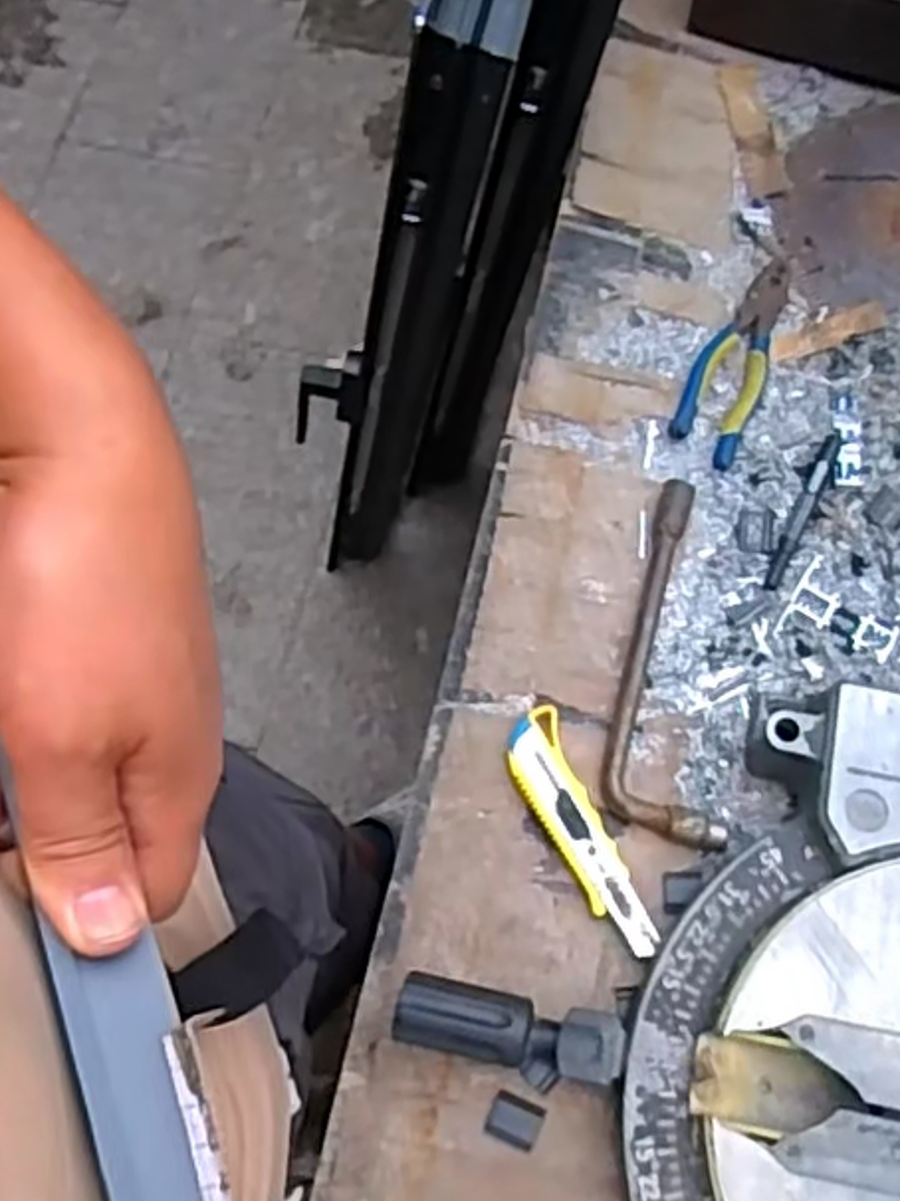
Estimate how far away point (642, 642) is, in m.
0.755
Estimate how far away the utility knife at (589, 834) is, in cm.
71.8
